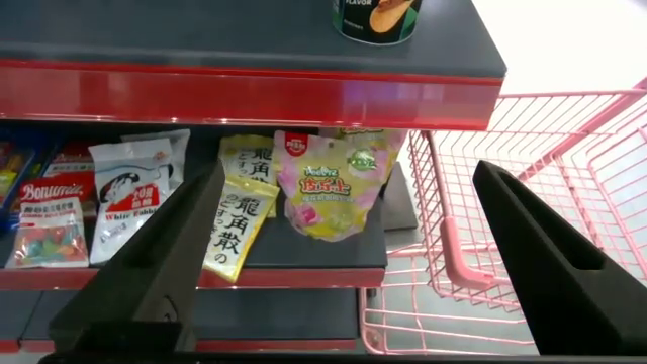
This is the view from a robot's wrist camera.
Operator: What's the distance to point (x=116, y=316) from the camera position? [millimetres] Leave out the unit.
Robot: 62
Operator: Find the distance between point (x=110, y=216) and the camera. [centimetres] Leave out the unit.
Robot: 55.1
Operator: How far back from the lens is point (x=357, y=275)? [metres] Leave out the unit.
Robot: 0.576
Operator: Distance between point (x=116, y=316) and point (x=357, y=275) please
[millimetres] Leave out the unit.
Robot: 542
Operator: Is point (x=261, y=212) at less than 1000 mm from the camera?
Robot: Yep.
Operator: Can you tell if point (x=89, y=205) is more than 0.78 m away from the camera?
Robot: Nope.
